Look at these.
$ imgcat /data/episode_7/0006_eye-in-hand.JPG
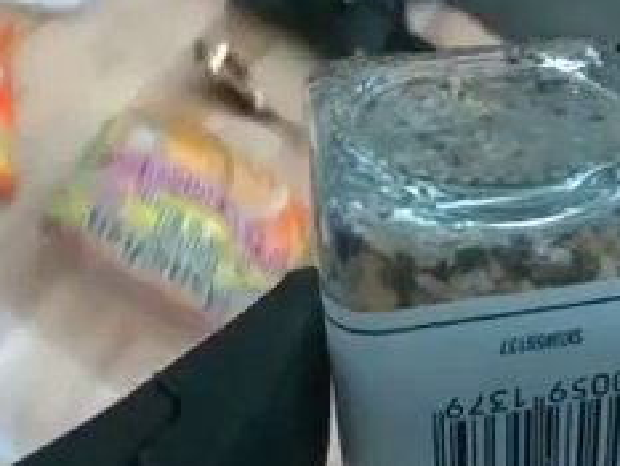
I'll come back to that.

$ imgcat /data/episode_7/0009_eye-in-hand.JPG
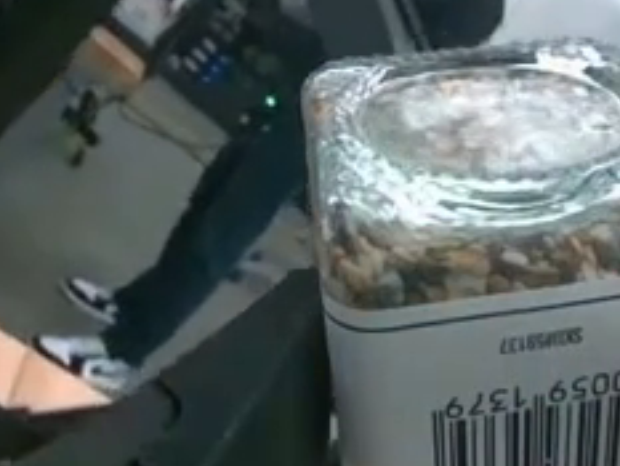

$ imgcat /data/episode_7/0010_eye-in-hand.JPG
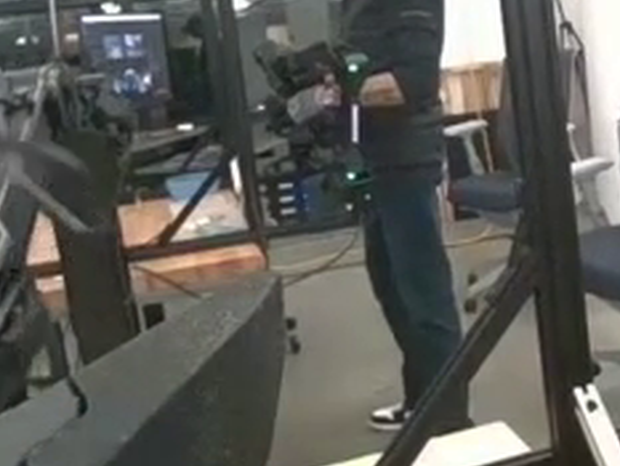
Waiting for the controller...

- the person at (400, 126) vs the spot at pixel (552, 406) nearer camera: the spot at pixel (552, 406)
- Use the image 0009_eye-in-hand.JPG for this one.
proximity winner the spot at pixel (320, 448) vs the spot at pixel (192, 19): the spot at pixel (320, 448)
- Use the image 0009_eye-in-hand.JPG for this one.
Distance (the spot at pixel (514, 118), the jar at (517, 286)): 2.3 cm
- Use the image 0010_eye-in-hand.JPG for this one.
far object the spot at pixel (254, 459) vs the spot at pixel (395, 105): the spot at pixel (395, 105)
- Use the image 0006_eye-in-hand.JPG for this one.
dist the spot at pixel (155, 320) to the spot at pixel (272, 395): 38.3 cm
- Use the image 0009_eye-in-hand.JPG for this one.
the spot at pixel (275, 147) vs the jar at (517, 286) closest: the jar at (517, 286)
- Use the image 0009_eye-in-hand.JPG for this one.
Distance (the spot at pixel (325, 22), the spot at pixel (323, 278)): 32.9 cm
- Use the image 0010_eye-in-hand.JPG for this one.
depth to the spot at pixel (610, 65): 451.0 cm
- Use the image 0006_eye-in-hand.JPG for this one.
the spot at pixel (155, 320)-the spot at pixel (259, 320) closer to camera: the spot at pixel (259, 320)
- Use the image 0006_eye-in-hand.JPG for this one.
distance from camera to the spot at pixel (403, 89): 10.3 cm
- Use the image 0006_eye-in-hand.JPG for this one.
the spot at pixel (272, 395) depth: 7.8 cm
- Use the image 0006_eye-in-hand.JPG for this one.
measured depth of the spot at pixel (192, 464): 6.4 cm
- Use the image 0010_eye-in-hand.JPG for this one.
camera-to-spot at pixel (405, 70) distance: 218.9 cm
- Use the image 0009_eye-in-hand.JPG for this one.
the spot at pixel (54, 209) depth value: 317.3 cm
